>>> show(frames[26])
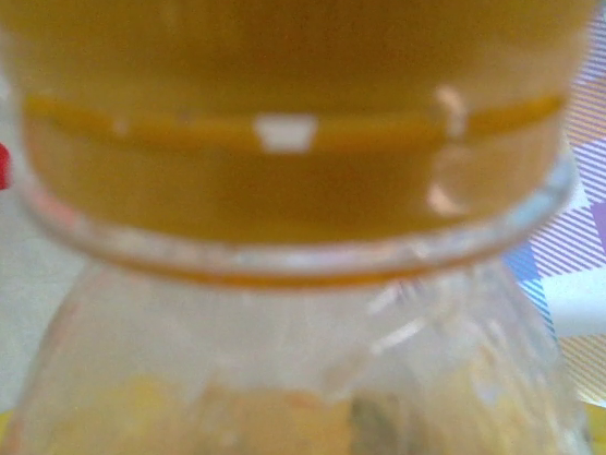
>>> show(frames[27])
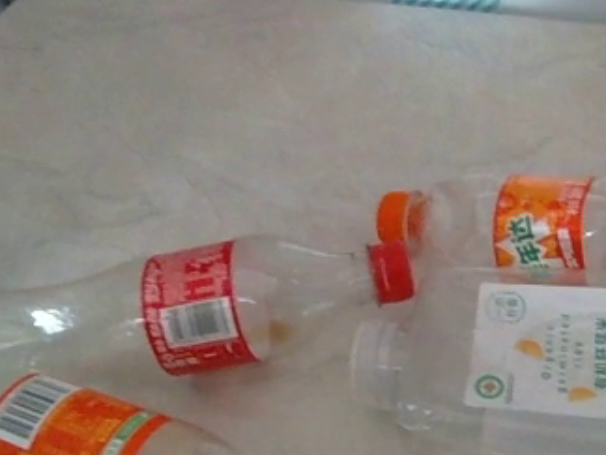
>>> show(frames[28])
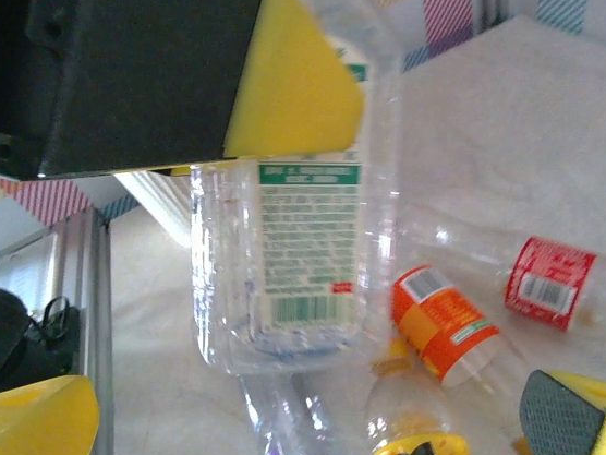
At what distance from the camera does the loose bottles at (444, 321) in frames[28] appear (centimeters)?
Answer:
30.4 cm
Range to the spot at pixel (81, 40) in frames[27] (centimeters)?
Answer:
64.8 cm
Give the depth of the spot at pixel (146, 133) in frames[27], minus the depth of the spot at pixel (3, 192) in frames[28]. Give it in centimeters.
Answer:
-9.2 cm
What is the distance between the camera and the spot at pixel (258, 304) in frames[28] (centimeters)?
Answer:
11.8 cm
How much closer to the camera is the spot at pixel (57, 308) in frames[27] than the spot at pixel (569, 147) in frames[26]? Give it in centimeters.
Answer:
25.8 cm
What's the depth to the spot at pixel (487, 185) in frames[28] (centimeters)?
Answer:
45.6 cm
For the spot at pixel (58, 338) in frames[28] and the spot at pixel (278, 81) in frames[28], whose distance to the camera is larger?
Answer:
The spot at pixel (58, 338) in frames[28]
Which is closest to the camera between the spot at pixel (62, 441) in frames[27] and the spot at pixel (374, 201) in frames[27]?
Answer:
The spot at pixel (62, 441) in frames[27]
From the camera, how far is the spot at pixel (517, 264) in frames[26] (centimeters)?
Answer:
66.9 cm
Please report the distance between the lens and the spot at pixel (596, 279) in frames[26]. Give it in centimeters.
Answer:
60.0 cm
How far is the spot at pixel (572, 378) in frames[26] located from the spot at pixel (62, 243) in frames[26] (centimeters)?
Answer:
66.3 cm
